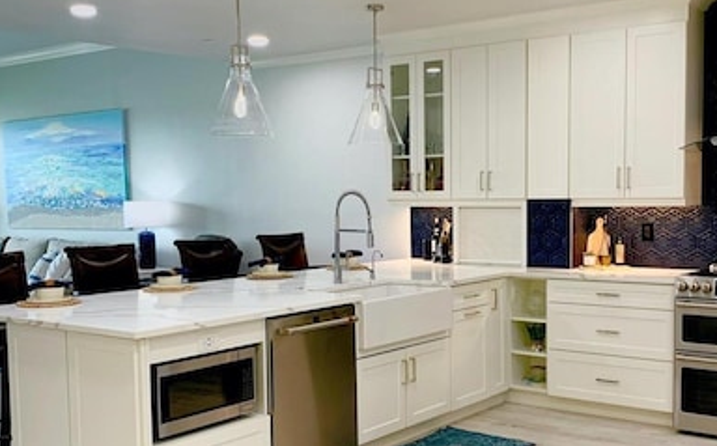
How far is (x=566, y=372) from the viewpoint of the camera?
5246mm

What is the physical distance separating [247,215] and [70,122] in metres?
2.75

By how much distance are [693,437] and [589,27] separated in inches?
104

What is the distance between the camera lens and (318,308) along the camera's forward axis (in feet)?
13.3

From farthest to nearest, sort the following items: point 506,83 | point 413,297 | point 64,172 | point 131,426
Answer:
point 64,172, point 506,83, point 413,297, point 131,426

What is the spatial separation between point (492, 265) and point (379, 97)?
5.38 feet

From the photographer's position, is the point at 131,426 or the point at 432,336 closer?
the point at 131,426

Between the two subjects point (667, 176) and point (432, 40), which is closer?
point (667, 176)

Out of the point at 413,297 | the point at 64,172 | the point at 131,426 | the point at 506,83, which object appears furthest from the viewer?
the point at 64,172

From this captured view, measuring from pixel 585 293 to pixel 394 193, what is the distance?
1.73 meters

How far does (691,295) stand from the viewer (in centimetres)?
469

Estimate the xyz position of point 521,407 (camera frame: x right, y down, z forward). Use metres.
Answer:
(1.12, 1.26, 5.50)

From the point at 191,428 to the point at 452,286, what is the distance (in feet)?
6.56

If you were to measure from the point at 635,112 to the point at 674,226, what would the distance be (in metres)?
0.85

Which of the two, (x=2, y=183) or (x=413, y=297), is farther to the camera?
(x=2, y=183)

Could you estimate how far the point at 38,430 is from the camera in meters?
3.72

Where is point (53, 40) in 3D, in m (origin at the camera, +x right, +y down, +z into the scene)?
(-3.17, -1.90, 8.69)

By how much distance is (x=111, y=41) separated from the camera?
249 inches

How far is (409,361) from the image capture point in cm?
464

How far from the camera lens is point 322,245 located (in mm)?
7123

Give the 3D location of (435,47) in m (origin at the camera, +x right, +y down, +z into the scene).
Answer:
(0.57, -1.28, 5.93)

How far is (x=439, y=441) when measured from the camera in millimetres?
4757

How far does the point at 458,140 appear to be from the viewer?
19.3ft
